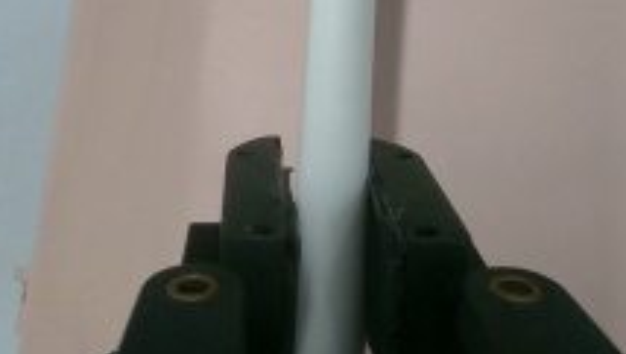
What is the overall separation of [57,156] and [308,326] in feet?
0.381

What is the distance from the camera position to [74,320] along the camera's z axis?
166 mm

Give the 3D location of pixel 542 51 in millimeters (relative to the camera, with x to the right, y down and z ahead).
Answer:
(61, -33, 173)

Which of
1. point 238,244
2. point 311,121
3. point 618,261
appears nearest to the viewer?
point 238,244

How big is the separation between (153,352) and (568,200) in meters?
0.129

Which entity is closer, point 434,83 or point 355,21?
point 355,21

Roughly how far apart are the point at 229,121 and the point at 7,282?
197 mm

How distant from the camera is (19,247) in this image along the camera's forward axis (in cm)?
31.0

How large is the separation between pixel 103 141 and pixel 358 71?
9.7cm

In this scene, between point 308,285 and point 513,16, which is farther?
point 513,16

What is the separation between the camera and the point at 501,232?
16.2cm

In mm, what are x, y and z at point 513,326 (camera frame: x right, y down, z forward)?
(22, 17, 71)

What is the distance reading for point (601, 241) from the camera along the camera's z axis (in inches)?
6.35

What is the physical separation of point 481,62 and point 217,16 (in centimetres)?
7.4

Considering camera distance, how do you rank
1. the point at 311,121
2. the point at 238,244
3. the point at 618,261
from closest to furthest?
the point at 238,244, the point at 311,121, the point at 618,261

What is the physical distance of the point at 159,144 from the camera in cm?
17.4

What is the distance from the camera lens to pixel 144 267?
0.166 meters

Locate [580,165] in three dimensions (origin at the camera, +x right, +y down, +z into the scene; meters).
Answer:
(0.068, -0.003, 0.166)

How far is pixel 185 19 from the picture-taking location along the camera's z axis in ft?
0.594

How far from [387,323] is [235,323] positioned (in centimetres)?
2.4

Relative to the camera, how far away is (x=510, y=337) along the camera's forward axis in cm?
6.9

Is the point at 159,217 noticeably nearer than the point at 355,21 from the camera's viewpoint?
No

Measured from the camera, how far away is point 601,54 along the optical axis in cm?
17.2
